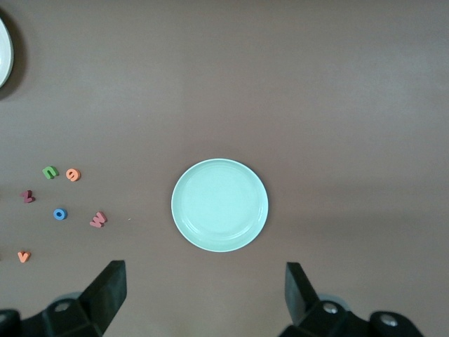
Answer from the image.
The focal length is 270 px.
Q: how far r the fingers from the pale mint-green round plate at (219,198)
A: The pale mint-green round plate at (219,198) is 0.408 m away.
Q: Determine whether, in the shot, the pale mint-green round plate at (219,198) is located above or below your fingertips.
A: The pale mint-green round plate at (219,198) appears above the fingertips in the shot.
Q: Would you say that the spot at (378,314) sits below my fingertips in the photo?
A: Yes.
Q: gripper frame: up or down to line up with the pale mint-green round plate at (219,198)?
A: In gripper coordinates, pointing straight at the pale mint-green round plate at (219,198) requires the gripper to move down.
